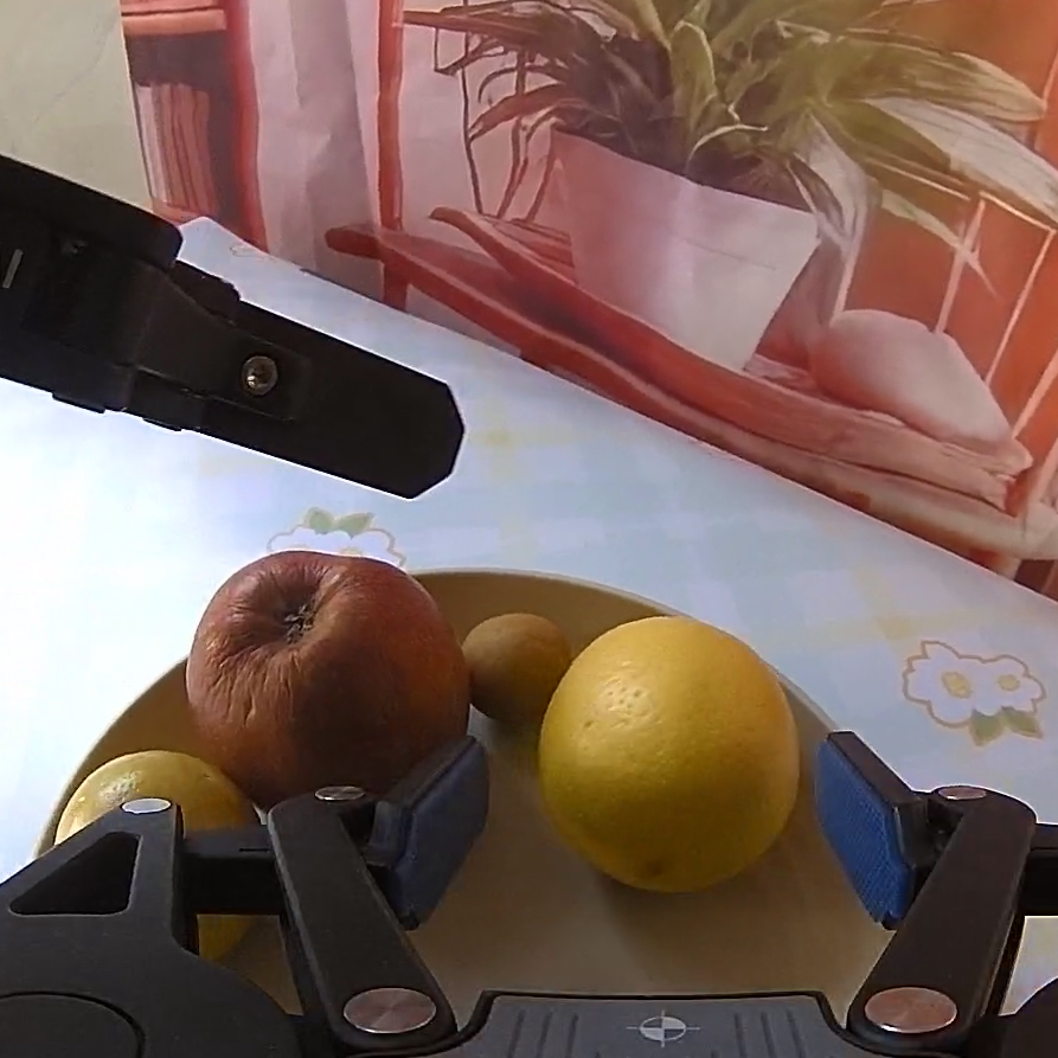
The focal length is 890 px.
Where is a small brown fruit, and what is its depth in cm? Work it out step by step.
Position in the image: (519, 653)
Endpoints: (485, 714), (536, 615)
Apparent size = √((536 - 485)² + (714 - 615)²) = 111 px
Physical size ≈ 2.7 cm
Depth = focal length · physical size / apparent size = 890 · 2.7 / 111 = 21.6 cm
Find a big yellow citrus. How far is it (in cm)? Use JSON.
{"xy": [671, 754], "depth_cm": 16.3}
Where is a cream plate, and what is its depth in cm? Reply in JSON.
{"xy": [481, 949], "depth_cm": 17.7}
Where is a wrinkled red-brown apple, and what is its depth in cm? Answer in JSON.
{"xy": [327, 677], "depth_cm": 16.4}
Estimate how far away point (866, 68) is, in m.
0.286
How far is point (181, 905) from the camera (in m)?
0.067
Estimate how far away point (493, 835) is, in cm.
19.7
